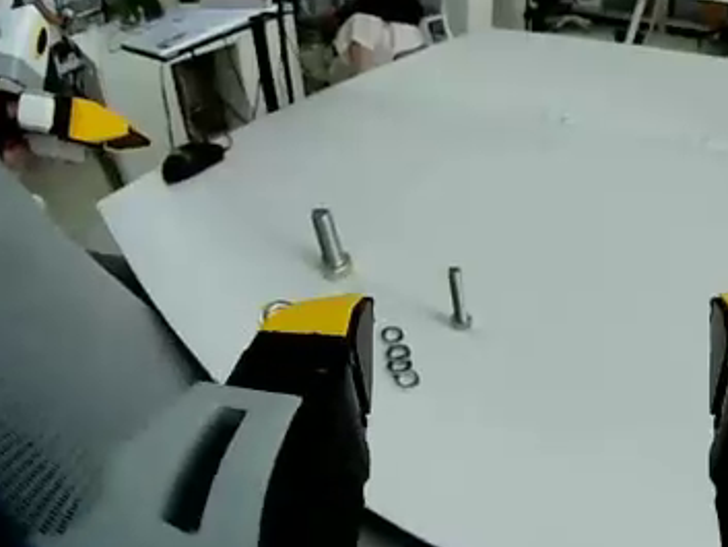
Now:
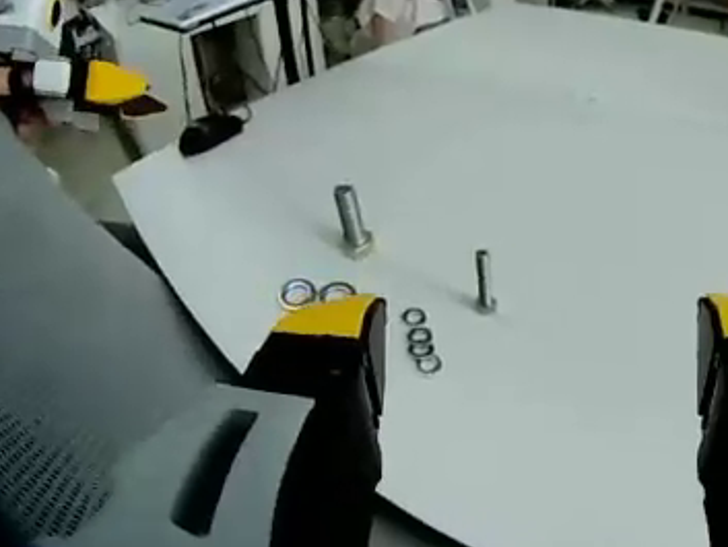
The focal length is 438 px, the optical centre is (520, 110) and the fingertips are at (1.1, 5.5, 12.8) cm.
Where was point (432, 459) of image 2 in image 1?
[417, 470]
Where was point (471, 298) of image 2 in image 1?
[446, 315]
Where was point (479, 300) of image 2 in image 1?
[454, 316]
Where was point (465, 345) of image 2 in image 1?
[442, 362]
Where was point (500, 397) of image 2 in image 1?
[477, 410]
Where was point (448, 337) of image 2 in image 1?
[425, 354]
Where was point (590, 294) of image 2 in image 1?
[564, 308]
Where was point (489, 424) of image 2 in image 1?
[468, 435]
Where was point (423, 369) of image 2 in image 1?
[401, 384]
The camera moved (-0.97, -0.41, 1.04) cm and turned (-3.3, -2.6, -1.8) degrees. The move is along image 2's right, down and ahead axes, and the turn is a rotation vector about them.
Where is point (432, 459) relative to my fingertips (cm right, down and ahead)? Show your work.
In image 1: (417, 470)
Lens distortion: too large to triangulate
Depth by eye ≈ 20.1 cm
Right of the camera ≈ -5.4 cm
Down from the camera ≈ 21.4 cm
Offset = (right, down, depth) − fingertips = (-5.4, 21.4, 20.1) − (1.1, 5.5, 12.8) = (-6.5, 15.9, 7.3) cm
If I closed now, would that point be between the fingertips? no
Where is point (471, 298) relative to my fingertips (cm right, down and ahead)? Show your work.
In image 1: (446, 315)
Lens distortion: too large to triangulate
Depth by eye ≈ 33.0 cm
Right of the camera ≈ -4.0 cm
Down from the camera ≈ 15.2 cm
Offset = (right, down, depth) − fingertips = (-4.0, 15.2, 33.0) − (1.1, 5.5, 12.8) = (-5.1, 9.7, 20.2) cm
If I closed now, would that point be between the fingertips? no
